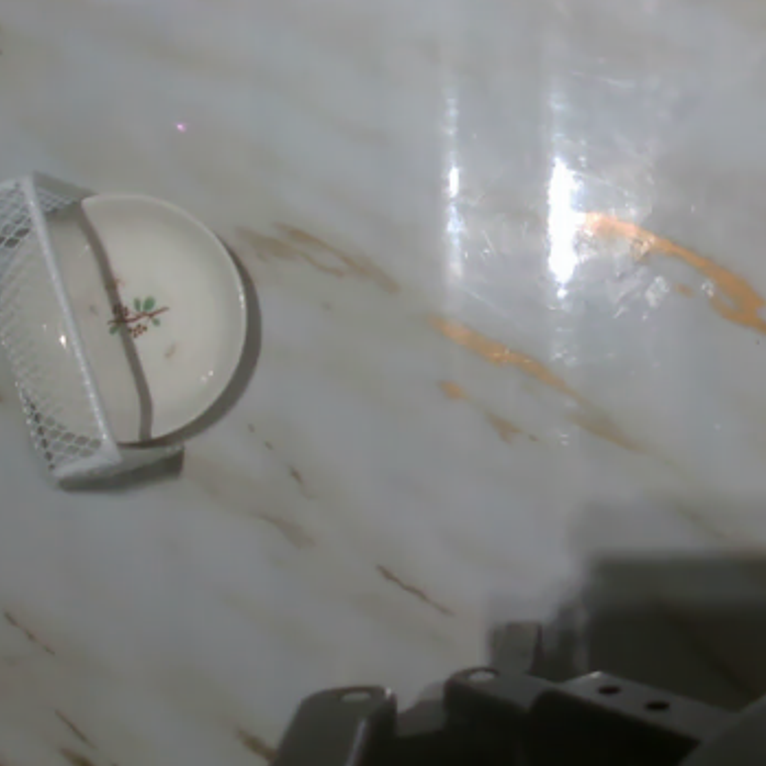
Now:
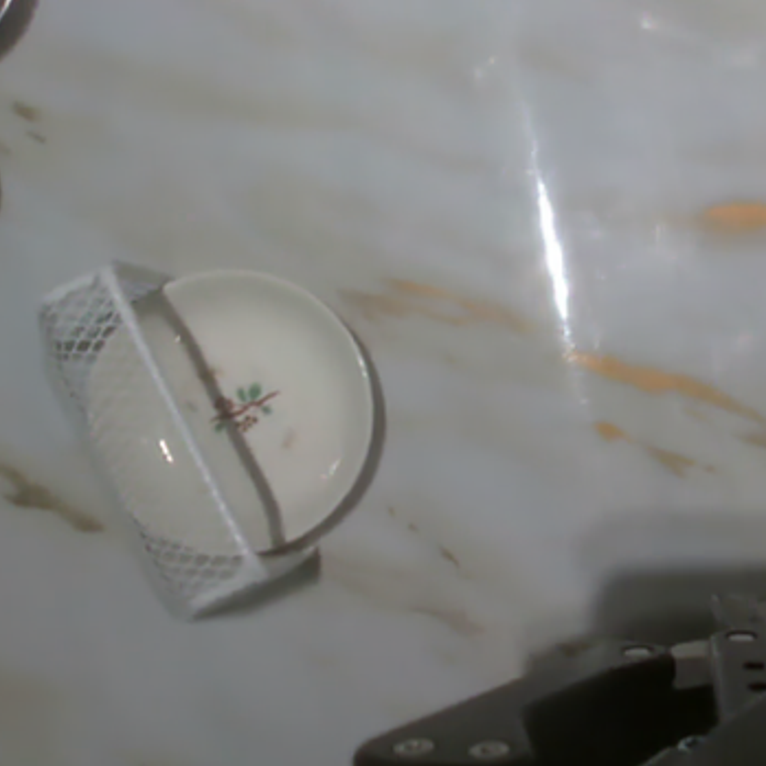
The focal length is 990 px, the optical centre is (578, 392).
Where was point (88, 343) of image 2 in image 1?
[2, 239]
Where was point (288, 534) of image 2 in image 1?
[154, 431]
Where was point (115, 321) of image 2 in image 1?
[27, 224]
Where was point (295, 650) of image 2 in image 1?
[149, 533]
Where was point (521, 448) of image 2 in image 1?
[374, 393]
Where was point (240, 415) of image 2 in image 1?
[133, 322]
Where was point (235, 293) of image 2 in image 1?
[145, 215]
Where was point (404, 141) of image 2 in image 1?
[317, 108]
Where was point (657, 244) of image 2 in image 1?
[521, 237]
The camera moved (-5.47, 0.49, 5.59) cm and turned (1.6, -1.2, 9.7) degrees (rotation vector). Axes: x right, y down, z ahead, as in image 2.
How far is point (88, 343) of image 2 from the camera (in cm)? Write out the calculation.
Same point in image 1: (2, 239)
Lens distortion: small
Without the rotation = (2, 239) rotated by (-1.6, 1.2, -9.7) degrees = (16, 365)
Disparity in x = 16 - 88 = -72 px
Pixels from centre = 16 - 578 = -562 px
Depth = (focal length · move right - pixels from centre · move ahead) / disparity = (990 · (-5.47) - (-562) · 5.59) / (-72) = (-5415.3 - (-3141.58)) / (-72) = -2273.72 / (-72) = 31.6 cm
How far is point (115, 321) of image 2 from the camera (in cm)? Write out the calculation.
Same point in image 1: (27, 224)
Lens distortion: small
Without the rotation = (27, 224) rotated by (-1.6, 1.2, -9.7) degrees = (38, 346)
Disparity in x = 38 - 115 = -77 px
Pixels from centre = 38 - 578 = -540 px
Depth = (focal length · move right - pixels from centre · move ahead) / disparity = (990 · (-5.47) - (-540) · 5.59) / (-77) = (-5415.3 - (-3018.6)) / (-77) = -2396.7 / (-77) = 31.1 cm
